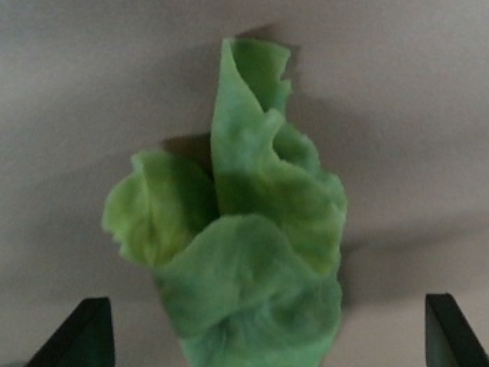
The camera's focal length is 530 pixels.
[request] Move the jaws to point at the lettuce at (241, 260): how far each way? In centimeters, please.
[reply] left 0.6 / up 2.5
